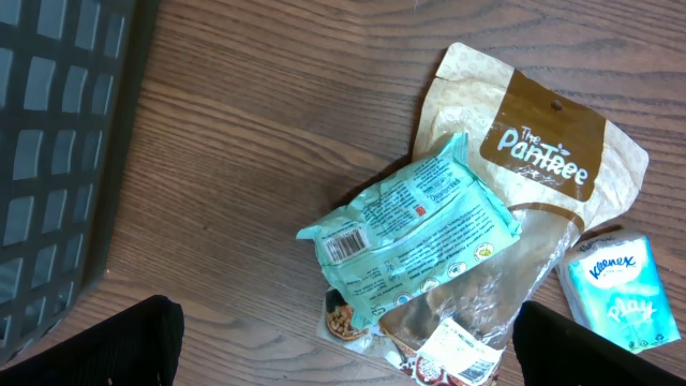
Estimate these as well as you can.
Comparing the dark lattice basket at column 75, row 42 with the teal packet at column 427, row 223, the object farther away from the gripper's fingertips is the dark lattice basket.
On the horizontal axis of the image, the small Kleenex pack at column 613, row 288 is positioned relative to the gripper on the right.
In this shot, the vertical image direction of the small Kleenex pack with respect to the teal packet is down.
